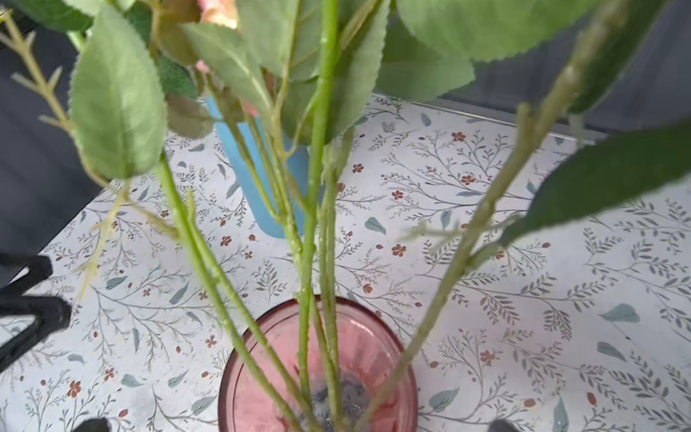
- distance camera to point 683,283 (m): 0.414
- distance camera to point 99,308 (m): 0.479
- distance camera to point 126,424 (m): 0.389
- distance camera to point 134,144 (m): 0.126
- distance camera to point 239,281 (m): 0.477
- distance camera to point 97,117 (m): 0.119
